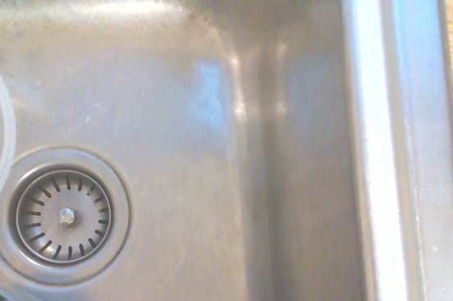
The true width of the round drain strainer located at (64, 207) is 6.4 centimetres.
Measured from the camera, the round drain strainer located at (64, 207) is 33.5 centimetres away.
